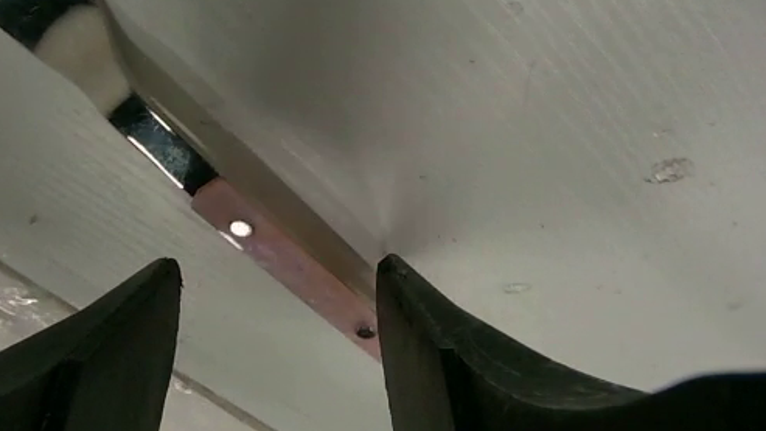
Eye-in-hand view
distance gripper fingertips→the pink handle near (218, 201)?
2.1 cm

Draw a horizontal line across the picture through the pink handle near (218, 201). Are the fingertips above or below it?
below

